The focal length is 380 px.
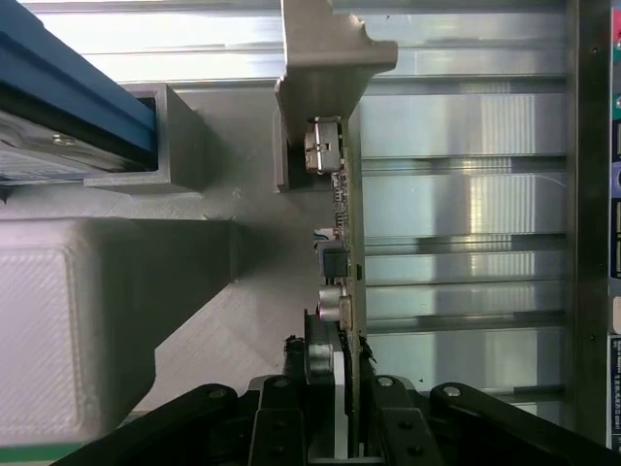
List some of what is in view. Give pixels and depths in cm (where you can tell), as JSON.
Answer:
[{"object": "holder block", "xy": [118, 313], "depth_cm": 5.1}, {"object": "gpu", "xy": [346, 223]}]

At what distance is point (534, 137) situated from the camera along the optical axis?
0.190m

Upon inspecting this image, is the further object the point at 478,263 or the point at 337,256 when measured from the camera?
the point at 478,263

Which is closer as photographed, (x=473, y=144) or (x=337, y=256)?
(x=337, y=256)

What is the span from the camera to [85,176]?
14.7 cm

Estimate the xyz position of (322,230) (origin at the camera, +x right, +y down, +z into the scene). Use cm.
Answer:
(0.6, -0.3, 17.7)

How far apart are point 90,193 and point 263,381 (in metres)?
0.132

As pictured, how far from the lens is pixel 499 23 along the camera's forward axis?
0.613 ft

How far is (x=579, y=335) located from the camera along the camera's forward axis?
0.181 metres

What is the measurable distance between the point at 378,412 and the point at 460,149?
0.475 feet

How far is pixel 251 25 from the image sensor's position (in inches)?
7.31

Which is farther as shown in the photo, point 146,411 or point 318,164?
point 146,411

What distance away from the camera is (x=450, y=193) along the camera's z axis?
0.192 meters

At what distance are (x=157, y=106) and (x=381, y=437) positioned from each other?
134 mm

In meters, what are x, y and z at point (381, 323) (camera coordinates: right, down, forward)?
(0.037, 0.044, 0.195)

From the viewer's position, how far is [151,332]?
6.3cm

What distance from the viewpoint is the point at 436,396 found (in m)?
0.101

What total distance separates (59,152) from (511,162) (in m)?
0.193
